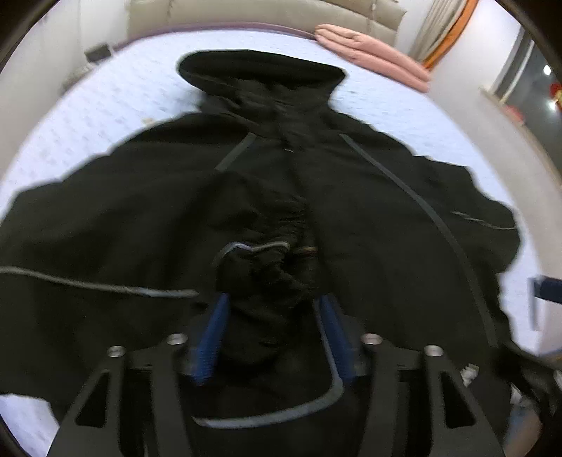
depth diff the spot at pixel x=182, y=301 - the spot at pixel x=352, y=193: -7.4 centimeters
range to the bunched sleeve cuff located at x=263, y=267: 13.4 centimeters
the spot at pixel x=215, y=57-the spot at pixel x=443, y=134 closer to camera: the spot at pixel x=215, y=57
